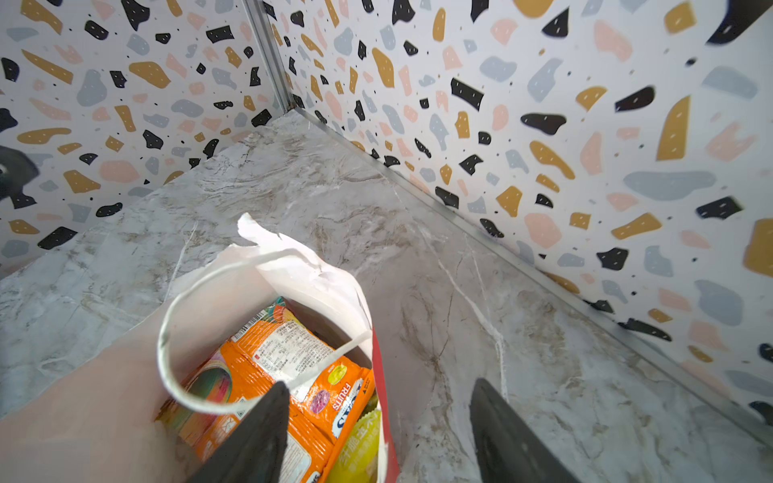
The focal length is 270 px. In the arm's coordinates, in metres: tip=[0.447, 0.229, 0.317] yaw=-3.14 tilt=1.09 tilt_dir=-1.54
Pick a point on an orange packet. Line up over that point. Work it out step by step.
Orange packet: at (272, 355)
Going straight down, the gripper lands at: (386, 416)
Error right in the image ≈ -0.100 m
Error up in the image ≈ 0.047 m
Image right, in the arm's axes = (cos(yaw), sin(yaw)) = (cos(-3.14), sin(-3.14)) = (-1.000, -0.002)
Image up, in the arm's axes = (-sin(yaw), cos(yaw)) = (0.002, -1.000)
Move = error right · image right + error up · image up = -0.100 · (-1.000, -0.002) + 0.047 · (0.002, -1.000) = (0.100, -0.047) m
Target = tip + move = (0.447, 0.229) + (0.100, -0.047) = (0.547, 0.182) m
Length of the move = √(0.100² + (-0.047)²) = 0.110 m
Already lined up (within 0.02 m)? 0.110 ≥ 0.02, so no
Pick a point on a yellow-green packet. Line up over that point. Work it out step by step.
Yellow-green packet: at (359, 452)
Going straight down, the gripper lands at: (386, 416)
Error right in the image ≈ -0.023 m
Error up in the image ≈ -0.017 m
Image right, in the arm's axes = (cos(yaw), sin(yaw)) = (cos(-3.14), sin(-3.14)) = (-1.000, -0.002)
Image up, in the arm's axes = (-sin(yaw), cos(yaw)) = (0.002, -1.000)
Move = error right · image right + error up · image up = -0.023 · (-1.000, -0.002) + (-0.017) · (0.002, -1.000) = (0.023, 0.017) m
Target = tip + move = (0.447, 0.229) + (0.023, 0.017) = (0.470, 0.246) m
Length of the move = √(0.023² + 0.017²) = 0.029 m
Already lined up (within 0.02 m)? 0.029 ≥ 0.02, so no
